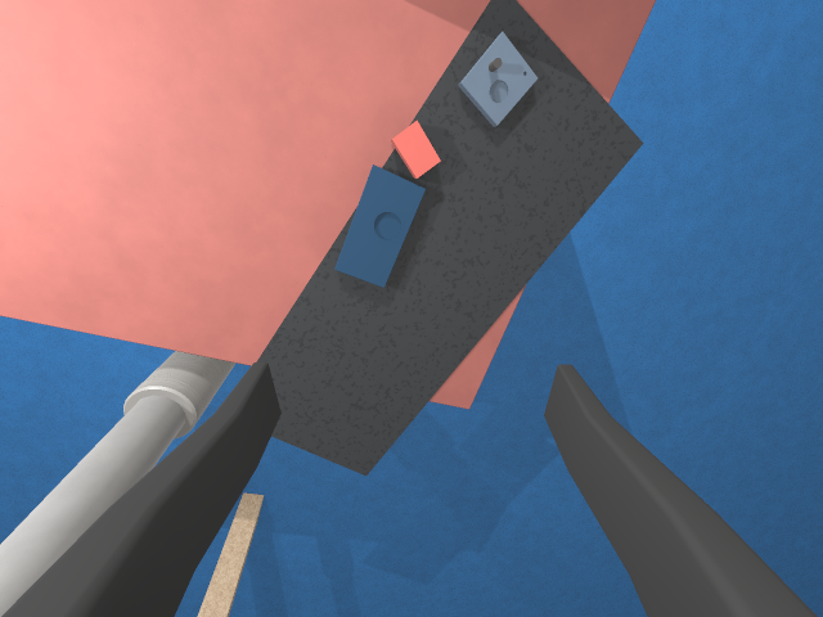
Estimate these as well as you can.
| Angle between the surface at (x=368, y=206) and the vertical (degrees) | 90° |
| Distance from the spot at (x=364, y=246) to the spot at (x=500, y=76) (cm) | 24.0 centimeters |
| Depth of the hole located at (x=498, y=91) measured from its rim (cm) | 0.4 centimeters |
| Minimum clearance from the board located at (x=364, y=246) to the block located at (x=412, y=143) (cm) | 0.6 centimeters |
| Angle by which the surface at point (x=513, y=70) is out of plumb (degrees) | 90° |
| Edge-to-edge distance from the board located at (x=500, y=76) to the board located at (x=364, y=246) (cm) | 10.6 centimeters |
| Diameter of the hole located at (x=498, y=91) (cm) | 2.2 centimeters |
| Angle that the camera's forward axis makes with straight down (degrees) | 23° |
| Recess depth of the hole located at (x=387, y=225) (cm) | 0.4 centimeters |
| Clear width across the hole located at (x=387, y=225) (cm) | 3.3 centimeters |
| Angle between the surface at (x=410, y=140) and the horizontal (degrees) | 0° |
